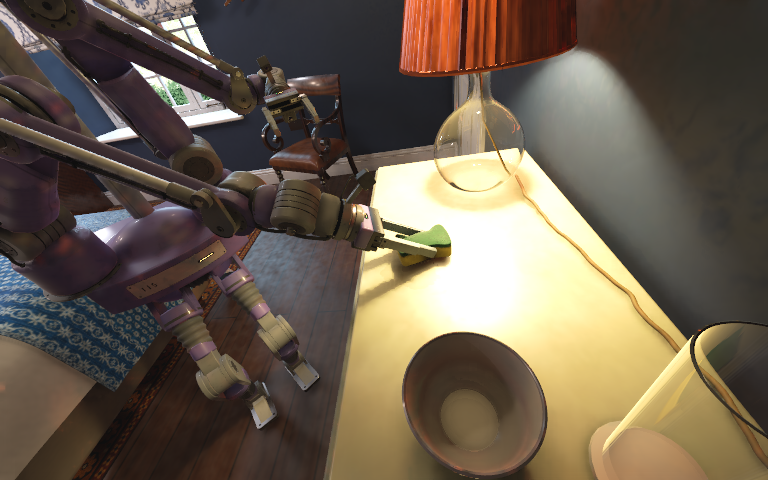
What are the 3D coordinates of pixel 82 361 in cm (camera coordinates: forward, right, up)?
(100.8, -106.5, -42.9)

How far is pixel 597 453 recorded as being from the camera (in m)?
0.272

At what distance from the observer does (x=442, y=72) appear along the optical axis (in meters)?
0.459

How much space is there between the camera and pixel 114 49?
21.94 inches

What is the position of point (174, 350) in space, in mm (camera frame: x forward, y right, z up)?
(1496, -1099, -579)

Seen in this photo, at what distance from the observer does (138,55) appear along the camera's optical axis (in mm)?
576

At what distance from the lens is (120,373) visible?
1125 millimetres

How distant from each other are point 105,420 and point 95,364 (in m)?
0.253

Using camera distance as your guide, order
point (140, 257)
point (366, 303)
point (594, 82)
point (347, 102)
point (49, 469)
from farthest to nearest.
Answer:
point (347, 102)
point (49, 469)
point (140, 257)
point (594, 82)
point (366, 303)

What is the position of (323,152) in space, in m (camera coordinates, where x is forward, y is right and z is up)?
(2.030, -0.430, 0.622)

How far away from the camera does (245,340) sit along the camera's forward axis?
147.4 cm

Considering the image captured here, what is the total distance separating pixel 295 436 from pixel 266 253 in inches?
49.54

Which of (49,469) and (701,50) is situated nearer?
(701,50)

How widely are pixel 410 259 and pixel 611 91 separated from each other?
43.7 cm

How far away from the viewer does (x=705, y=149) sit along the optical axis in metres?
0.329

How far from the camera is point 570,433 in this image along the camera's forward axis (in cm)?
29.5

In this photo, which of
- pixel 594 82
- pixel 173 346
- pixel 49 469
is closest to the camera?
pixel 594 82

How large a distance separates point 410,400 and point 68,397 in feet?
4.400

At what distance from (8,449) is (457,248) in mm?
1388

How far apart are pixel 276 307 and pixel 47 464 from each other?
0.913m

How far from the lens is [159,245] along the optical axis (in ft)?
2.505

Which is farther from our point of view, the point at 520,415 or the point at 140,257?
the point at 140,257

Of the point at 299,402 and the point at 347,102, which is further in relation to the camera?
the point at 347,102
